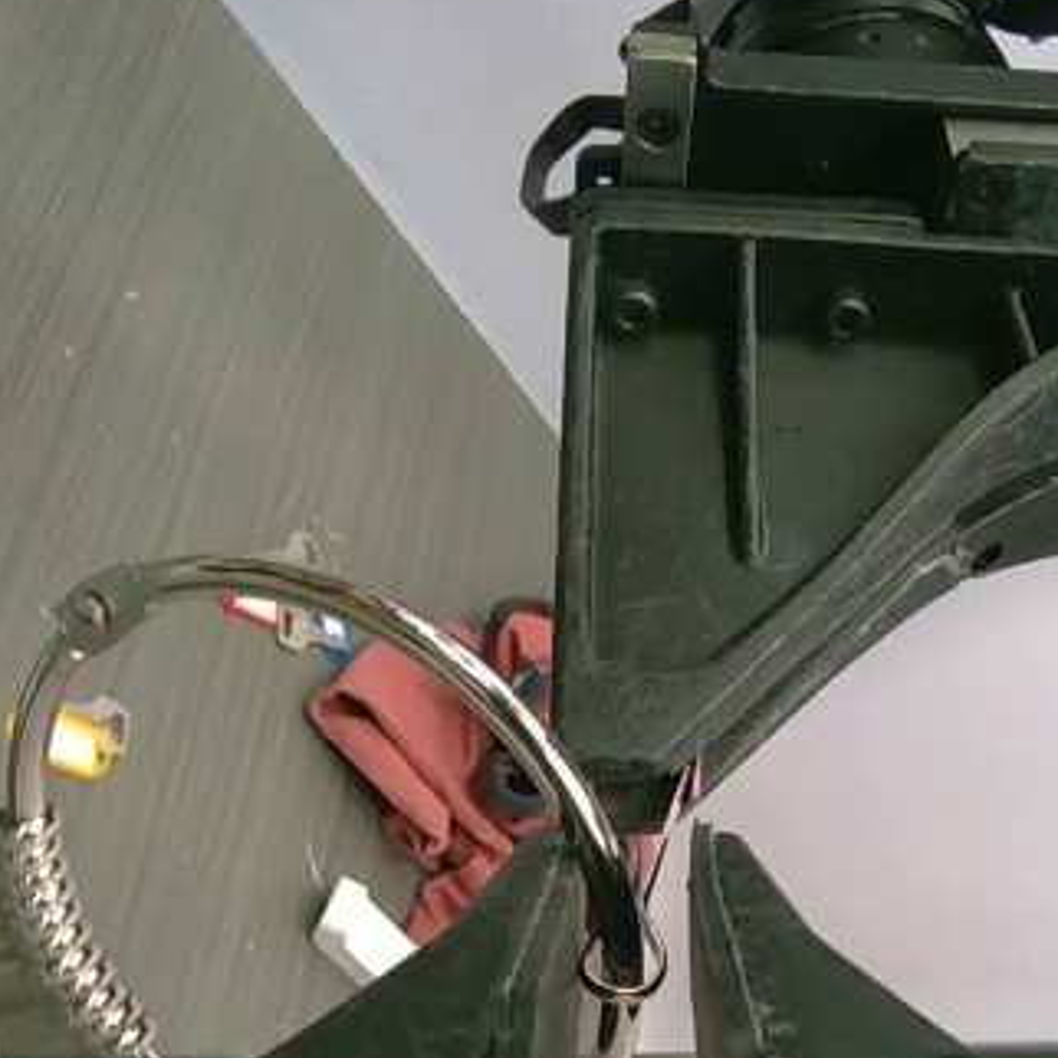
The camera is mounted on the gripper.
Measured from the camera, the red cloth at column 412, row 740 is 0.697 m away.
